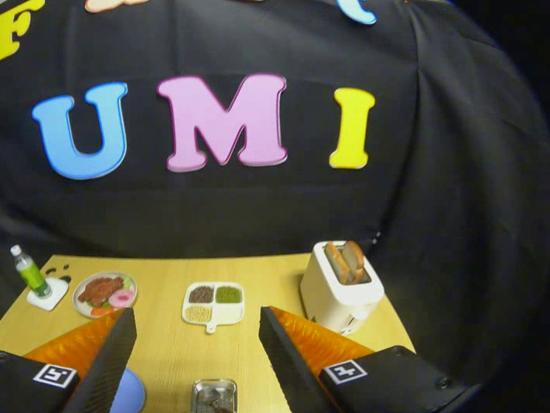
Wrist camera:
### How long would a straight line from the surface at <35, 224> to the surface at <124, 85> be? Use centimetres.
My estimate is 67.5 cm.

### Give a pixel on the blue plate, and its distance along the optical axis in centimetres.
<129, 397>, 29.0 cm

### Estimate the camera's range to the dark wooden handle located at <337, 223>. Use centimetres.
I can't tell, because I don't see any dark wooden handle.

